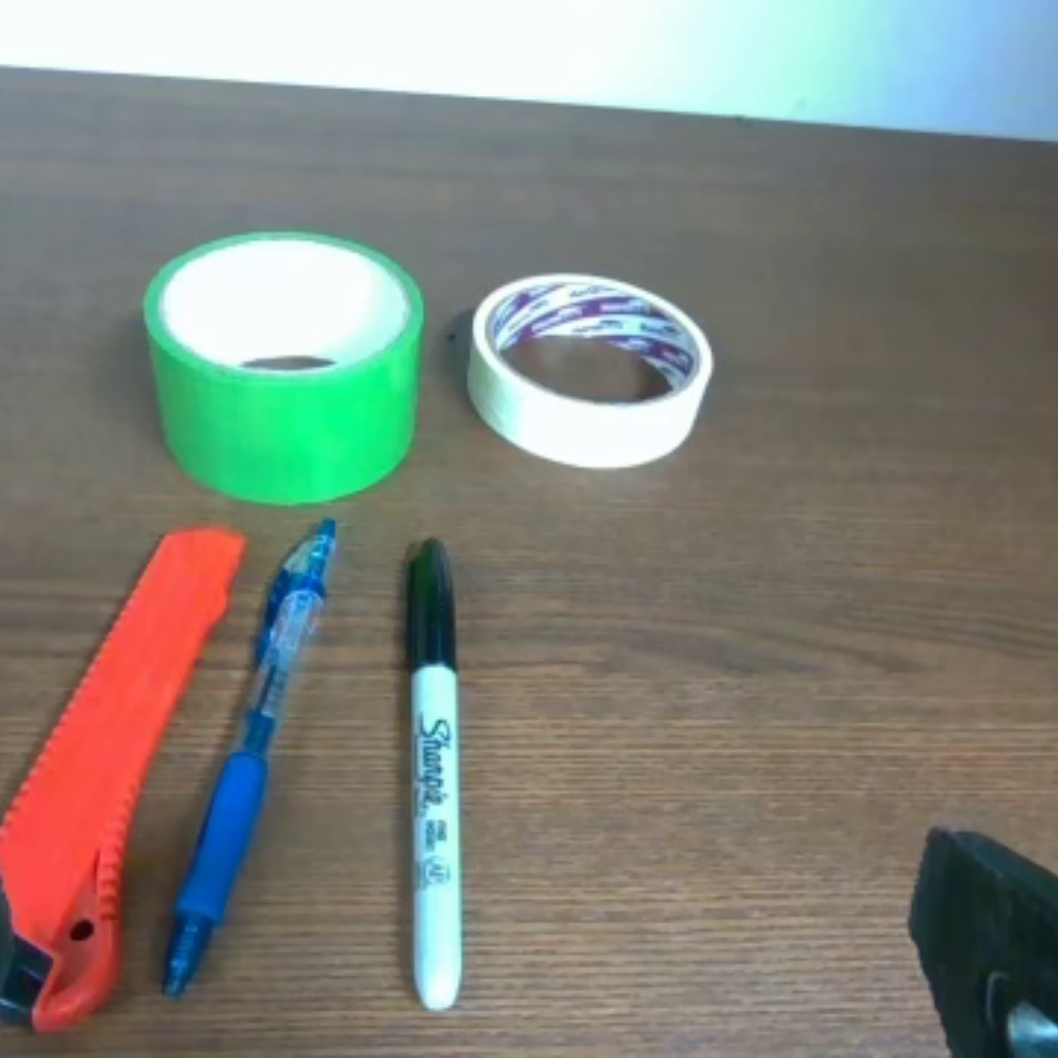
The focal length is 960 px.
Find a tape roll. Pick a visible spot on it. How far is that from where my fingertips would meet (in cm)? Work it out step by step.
Where the fingertips would meet: at (465, 876), depth ≈ 9.5 cm
Tape roll: at (283, 310), depth ≈ 35.8 cm
Ahead = object depth - fingertip depth = 35.8 - 9.5 = 26.3 cm
Right of the fingertips ≈ -6.9 cm
Down from the fingertips ≈ -11.6 cm
Straight-line distance = √(ahead² + right² + down²) = √(26.3² + (-6.9)² + (-11.6)²) = 29.6 cm
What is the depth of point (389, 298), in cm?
33.3
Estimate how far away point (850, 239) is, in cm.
49.5
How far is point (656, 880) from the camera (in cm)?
23.8
